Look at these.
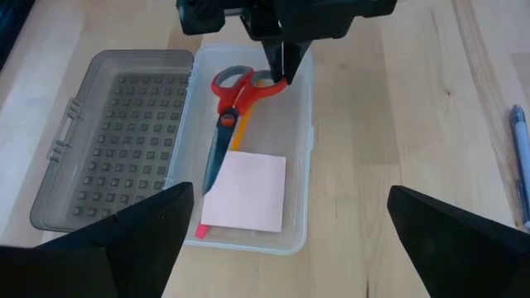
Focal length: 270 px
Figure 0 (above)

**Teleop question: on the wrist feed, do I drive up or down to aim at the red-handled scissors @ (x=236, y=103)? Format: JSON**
{"answer": "up"}

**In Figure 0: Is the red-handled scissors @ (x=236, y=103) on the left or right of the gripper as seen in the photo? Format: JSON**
{"answer": "left"}

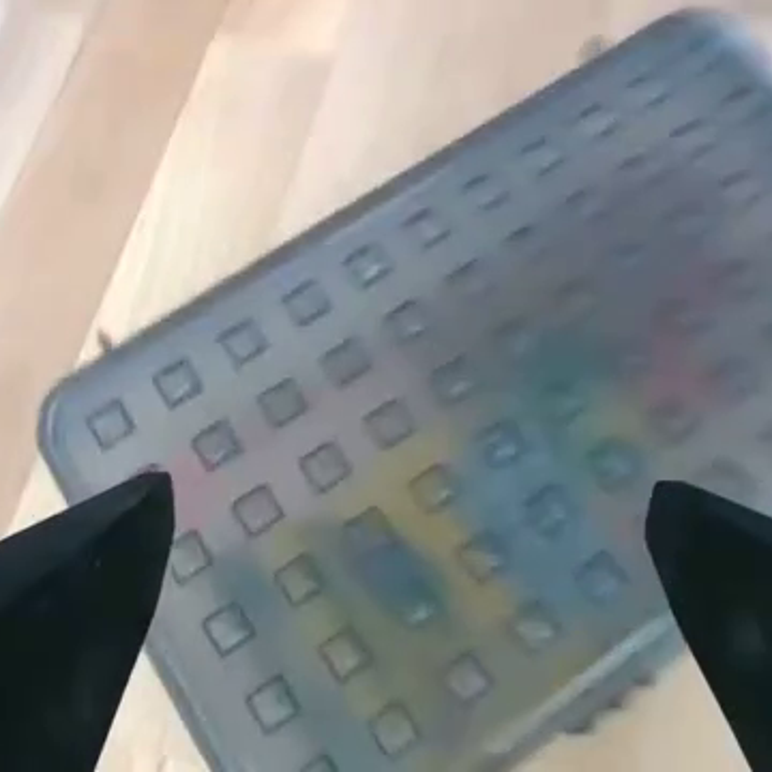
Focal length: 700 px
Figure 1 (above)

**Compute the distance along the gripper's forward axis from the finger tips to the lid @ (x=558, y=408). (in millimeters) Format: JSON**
{"answer_mm": 39}

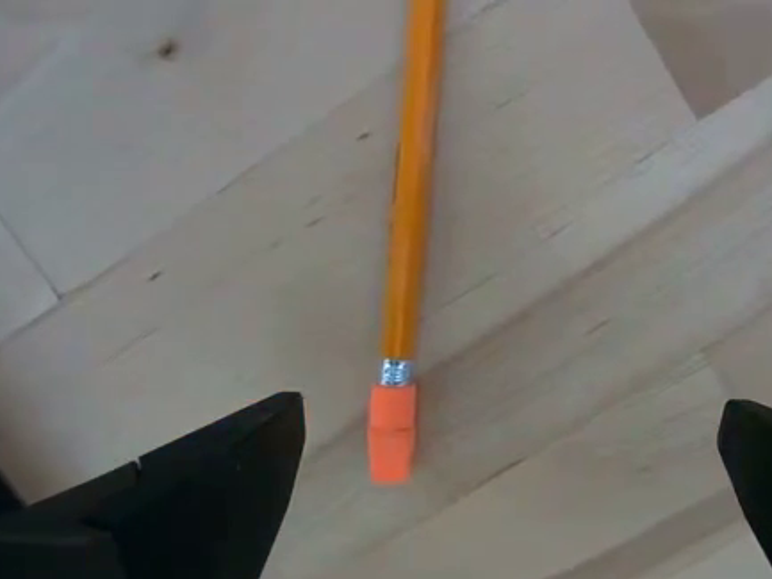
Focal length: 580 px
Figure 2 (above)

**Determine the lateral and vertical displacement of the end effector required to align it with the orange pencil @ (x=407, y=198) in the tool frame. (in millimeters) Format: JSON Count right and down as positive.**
{"right_mm": -22, "down_mm": -38}

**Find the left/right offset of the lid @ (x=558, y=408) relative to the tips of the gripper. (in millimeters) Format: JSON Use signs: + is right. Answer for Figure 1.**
{"right_mm": 34}

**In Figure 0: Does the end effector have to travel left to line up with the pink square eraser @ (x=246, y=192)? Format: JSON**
{"answer": true}

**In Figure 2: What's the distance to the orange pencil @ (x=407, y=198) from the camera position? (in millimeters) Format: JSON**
{"answer_mm": 129}

